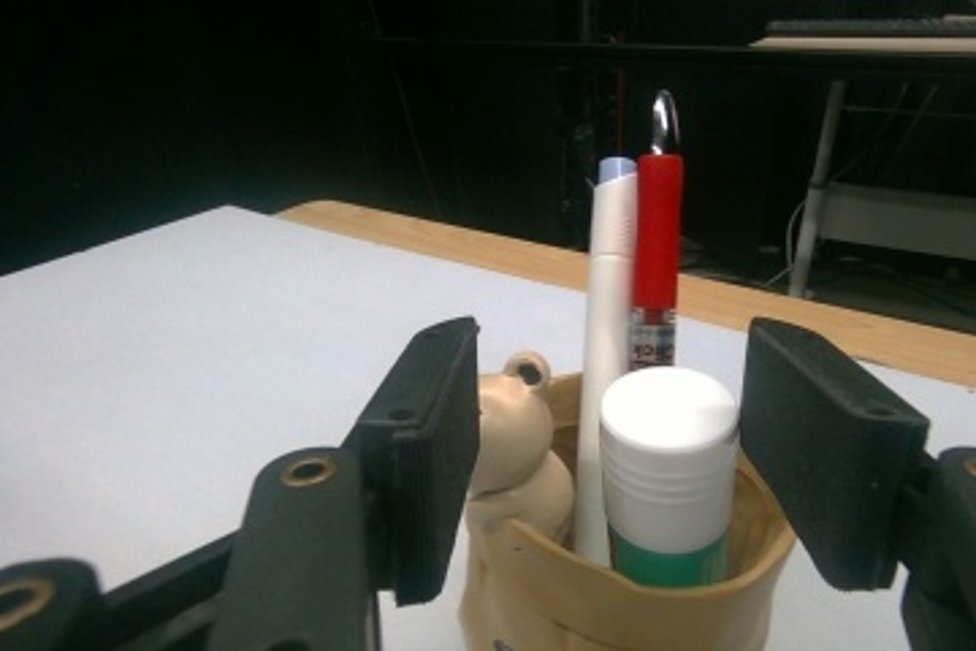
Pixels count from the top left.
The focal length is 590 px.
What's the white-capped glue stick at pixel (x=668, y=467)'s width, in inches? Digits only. 0.8
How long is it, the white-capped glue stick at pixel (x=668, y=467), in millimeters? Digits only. 38
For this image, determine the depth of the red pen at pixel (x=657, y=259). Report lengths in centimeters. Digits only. 14.5
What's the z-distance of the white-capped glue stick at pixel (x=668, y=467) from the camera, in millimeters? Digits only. 90
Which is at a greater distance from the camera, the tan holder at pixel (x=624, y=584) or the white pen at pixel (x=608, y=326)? white pen
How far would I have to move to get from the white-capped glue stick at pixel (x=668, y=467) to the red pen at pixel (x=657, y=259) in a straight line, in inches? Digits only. 2.7
